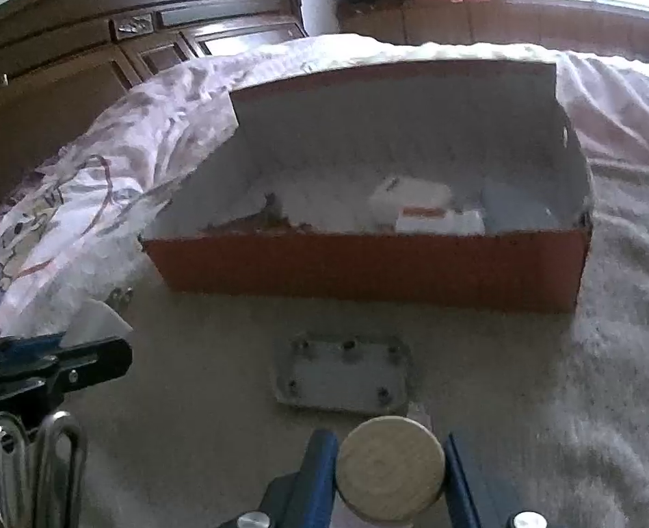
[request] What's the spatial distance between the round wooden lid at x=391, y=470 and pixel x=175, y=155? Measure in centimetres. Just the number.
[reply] 65.4
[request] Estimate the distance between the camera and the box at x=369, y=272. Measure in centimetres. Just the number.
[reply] 21.8
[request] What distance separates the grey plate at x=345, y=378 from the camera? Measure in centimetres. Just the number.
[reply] 19.4
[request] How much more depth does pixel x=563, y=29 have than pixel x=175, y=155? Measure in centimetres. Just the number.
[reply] 109.7
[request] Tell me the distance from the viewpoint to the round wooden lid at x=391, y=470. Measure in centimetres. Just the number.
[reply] 10.0
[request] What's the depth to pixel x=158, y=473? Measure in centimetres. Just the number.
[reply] 18.5
